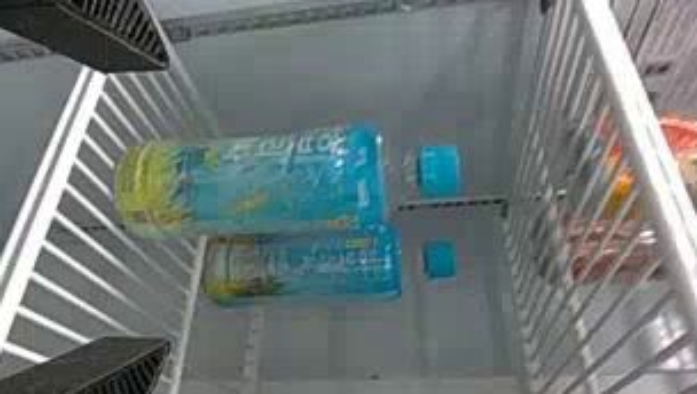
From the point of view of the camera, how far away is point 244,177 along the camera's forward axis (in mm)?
285

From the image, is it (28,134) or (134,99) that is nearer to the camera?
(134,99)

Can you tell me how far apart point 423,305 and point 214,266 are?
0.819 feet

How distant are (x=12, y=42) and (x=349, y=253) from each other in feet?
1.02

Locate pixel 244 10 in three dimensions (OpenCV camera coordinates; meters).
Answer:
(-0.076, -0.135, 0.359)

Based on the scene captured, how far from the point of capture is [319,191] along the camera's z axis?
0.28 meters

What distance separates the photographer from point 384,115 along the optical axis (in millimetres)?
453

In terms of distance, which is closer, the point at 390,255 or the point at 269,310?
the point at 390,255

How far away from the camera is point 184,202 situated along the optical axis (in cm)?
29.0

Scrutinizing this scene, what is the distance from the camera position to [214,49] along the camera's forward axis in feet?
1.27

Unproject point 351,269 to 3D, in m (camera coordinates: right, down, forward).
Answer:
(0.003, 0.056, 0.387)

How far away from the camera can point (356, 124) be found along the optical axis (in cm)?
46.3

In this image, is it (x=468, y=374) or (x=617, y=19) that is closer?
(x=617, y=19)

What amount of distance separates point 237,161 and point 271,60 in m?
0.14

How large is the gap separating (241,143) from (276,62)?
0.13 meters

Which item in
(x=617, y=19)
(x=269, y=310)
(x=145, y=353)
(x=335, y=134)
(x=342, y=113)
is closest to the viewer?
(x=145, y=353)

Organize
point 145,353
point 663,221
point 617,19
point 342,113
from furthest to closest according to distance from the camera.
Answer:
point 342,113 > point 617,19 > point 663,221 > point 145,353

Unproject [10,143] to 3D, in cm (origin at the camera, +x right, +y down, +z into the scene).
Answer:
(-33.7, -5.4, 48.9)

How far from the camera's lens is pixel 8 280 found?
21.6cm

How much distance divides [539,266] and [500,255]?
0.489ft

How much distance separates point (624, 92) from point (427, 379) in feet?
1.19

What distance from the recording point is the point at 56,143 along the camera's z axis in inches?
10.19

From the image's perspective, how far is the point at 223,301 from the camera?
409 mm
